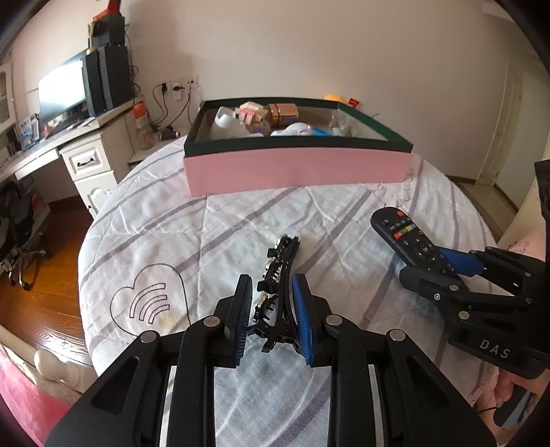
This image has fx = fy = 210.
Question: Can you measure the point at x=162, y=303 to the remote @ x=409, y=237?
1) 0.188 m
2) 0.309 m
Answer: 1

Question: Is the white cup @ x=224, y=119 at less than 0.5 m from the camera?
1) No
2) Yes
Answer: 2

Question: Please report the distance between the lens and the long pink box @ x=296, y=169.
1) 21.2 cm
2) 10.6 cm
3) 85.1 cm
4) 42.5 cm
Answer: 1

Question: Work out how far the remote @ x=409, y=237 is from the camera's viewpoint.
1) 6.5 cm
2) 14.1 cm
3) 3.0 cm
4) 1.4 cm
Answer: 2

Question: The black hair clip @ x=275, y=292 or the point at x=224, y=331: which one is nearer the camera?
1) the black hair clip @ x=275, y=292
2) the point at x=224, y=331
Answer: 2

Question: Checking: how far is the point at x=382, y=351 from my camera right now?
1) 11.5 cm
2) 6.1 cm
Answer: 2

